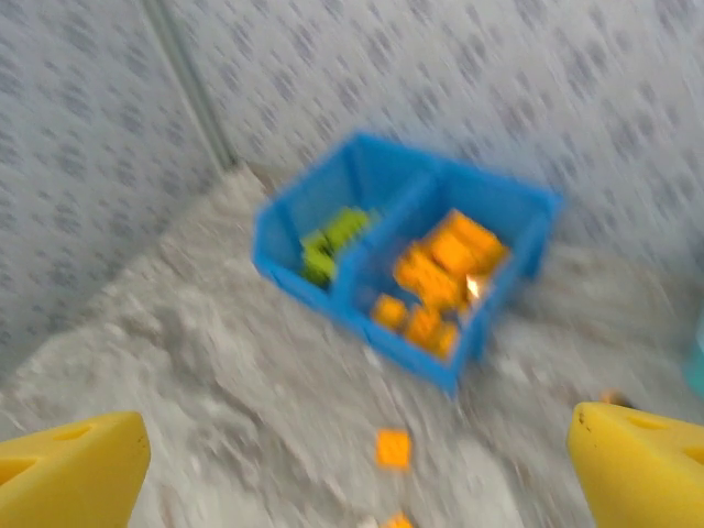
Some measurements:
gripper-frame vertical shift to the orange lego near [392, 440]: 27.0 cm down
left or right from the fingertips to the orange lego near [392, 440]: right
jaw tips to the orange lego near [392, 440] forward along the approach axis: 24.3 cm
